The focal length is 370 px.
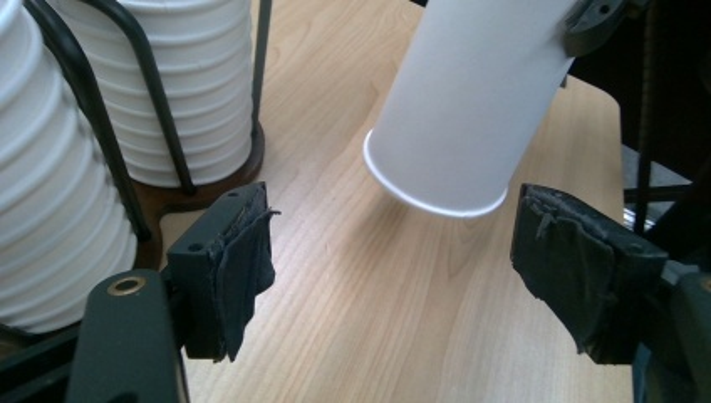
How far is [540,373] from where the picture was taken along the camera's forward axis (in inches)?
8.53

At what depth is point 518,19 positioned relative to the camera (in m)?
0.139

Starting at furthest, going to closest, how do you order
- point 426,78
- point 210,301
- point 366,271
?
point 366,271, point 426,78, point 210,301

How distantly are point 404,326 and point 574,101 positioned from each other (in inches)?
13.90

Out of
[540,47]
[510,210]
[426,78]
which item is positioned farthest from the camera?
[510,210]

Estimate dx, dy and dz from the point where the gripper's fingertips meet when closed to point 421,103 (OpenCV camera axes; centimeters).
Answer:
(2.2, -5.5, 6.2)

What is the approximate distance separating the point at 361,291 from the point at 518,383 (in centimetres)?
10.5

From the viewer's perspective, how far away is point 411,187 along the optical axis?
19.8 centimetres

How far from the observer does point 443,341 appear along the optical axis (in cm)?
21.5

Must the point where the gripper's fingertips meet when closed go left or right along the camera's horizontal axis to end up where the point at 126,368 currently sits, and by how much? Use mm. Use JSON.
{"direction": "left", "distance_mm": 40}

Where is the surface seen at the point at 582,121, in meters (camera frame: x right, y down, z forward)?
(0.247, -0.087, 0.394)

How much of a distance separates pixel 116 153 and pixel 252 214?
9.8cm

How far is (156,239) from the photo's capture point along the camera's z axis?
202 millimetres

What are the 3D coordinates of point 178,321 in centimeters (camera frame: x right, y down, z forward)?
(-3.3, 2.2, 6.7)

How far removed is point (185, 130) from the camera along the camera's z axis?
0.187 m

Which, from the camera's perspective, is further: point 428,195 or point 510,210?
point 510,210

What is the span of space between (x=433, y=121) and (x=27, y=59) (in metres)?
0.150

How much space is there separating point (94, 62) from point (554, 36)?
0.192 meters

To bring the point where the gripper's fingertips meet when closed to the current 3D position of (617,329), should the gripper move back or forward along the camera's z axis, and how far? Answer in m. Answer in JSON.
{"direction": "back", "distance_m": 0.045}

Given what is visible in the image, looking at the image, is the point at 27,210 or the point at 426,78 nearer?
the point at 27,210

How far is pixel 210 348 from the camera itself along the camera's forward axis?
7.5cm

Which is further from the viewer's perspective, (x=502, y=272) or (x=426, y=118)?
(x=502, y=272)

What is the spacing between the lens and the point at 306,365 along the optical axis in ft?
0.623

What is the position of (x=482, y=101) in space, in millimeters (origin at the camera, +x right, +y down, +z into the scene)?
(56, -45, 162)

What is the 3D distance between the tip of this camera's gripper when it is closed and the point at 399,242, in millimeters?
138

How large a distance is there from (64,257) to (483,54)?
185 millimetres

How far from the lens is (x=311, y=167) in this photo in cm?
27.0
